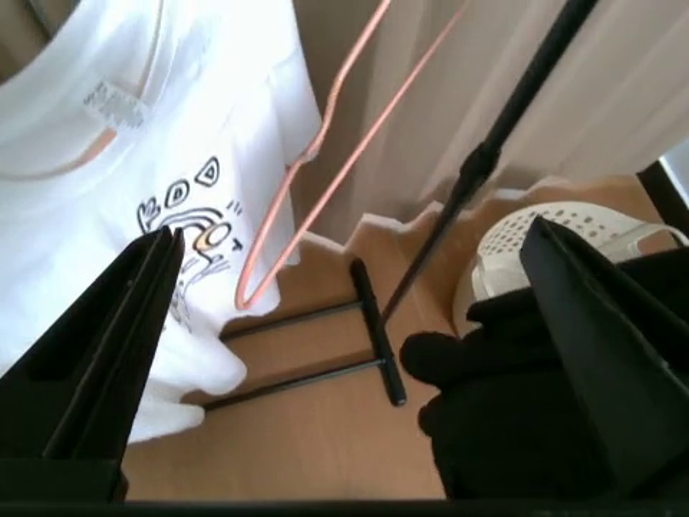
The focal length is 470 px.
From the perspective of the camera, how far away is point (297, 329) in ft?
4.162

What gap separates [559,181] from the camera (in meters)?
1.418

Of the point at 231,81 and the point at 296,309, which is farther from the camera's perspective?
the point at 296,309

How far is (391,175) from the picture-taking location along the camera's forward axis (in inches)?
45.02

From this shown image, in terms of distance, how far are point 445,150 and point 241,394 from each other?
29.91 inches

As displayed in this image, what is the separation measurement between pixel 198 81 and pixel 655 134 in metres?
1.317

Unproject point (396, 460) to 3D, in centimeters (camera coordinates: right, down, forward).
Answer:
(12.6, 49.3, 116.0)

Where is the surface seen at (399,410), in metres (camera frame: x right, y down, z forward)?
(0.137, 0.384, 1.208)

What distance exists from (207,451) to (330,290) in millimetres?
518

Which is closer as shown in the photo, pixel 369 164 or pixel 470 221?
pixel 369 164

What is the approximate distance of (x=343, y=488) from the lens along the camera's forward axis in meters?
1.125

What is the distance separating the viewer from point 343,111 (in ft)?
2.674

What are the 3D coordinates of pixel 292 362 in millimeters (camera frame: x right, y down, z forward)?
(-140, 272, 1233)

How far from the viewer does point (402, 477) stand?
3.757 ft

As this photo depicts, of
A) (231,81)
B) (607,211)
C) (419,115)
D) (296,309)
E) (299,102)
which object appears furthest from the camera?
(296,309)

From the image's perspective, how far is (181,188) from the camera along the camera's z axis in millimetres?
450

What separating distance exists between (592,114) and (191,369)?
1000 millimetres

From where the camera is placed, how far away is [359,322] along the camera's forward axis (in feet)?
4.237

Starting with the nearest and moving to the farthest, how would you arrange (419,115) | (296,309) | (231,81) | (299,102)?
(231,81)
(299,102)
(419,115)
(296,309)

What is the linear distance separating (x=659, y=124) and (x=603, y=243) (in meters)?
0.355

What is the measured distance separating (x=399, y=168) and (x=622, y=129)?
578 millimetres

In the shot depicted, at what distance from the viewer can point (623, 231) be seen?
44.22 inches
